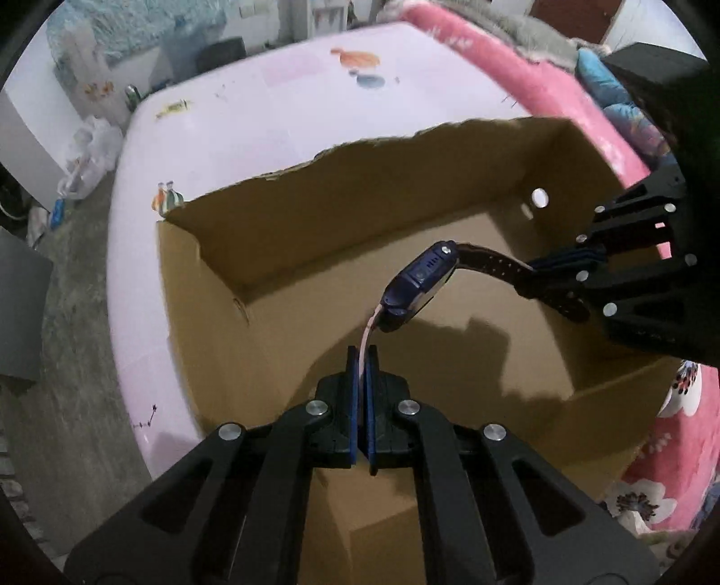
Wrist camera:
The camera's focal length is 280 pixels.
Operator: Depth of pixel 541,384 minus depth of pixel 179,254? Tell me briefly.
Robot: In this image, pixel 541,384 is behind pixel 179,254 by roughly 86 millimetres.
Operator: In this picture, how far from the camera is pixel 166,261? Tell me briefly.
Robot: The distance from the camera to pixel 166,261 is 96 millimetres.
Operator: Give me the difference in range between pixel 222,96 and pixel 577,407, the first being farther. Tell me briefly.
Robot: From the camera, pixel 222,96 is more distant than pixel 577,407 by 113 millimetres.
Operator: 200 millimetres — is pixel 453,58 closer than that to the camera? Reply YES or NO.
Robot: NO
Operator: What depth would a depth sensor at the camera report for pixel 268,370? Tell me briefly.
Robot: In this image, the depth of pixel 268,370 is roughly 179 millimetres.
Operator: what's the real distance pixel 268,370 to pixel 541,384
Tell me briefly.
Robot: A straight line from pixel 268,370 to pixel 541,384 would be 225 millimetres long.
